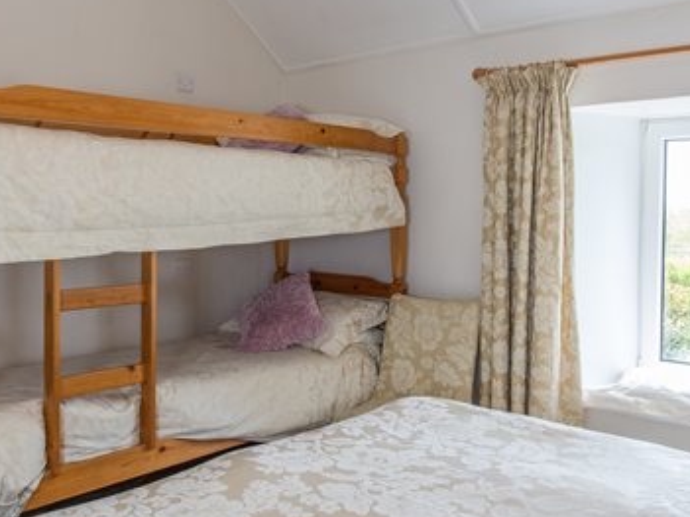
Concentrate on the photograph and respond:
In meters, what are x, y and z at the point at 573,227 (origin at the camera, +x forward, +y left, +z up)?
(2.82, -0.90, 0.12)

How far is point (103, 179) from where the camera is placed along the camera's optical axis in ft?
7.14

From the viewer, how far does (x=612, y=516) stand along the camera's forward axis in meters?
1.39

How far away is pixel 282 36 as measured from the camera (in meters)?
3.67

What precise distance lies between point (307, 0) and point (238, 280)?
4.72ft

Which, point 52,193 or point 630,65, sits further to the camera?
point 630,65

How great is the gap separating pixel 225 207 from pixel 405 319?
1.00 meters

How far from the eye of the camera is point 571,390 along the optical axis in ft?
9.36

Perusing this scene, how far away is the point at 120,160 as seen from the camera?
222 centimetres

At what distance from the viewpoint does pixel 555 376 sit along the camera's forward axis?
110 inches

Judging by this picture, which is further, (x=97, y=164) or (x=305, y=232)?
(x=305, y=232)

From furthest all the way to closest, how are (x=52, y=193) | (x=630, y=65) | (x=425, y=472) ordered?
1. (x=630, y=65)
2. (x=52, y=193)
3. (x=425, y=472)

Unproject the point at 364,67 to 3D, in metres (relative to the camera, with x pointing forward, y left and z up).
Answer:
(3.53, -0.10, 0.94)

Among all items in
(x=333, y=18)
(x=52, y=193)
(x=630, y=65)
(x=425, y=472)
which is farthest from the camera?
(x=333, y=18)

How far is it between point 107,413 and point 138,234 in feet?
1.95

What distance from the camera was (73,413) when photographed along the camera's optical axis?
2281 millimetres

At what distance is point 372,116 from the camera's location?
138 inches

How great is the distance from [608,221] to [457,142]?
28.7 inches

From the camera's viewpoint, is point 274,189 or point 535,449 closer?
point 535,449

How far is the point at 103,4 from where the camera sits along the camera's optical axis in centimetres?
312

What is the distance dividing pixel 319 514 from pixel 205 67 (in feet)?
8.75

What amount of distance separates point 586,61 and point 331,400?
1.68 m

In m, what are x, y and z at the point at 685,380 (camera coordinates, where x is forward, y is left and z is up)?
(2.95, -1.39, -0.50)
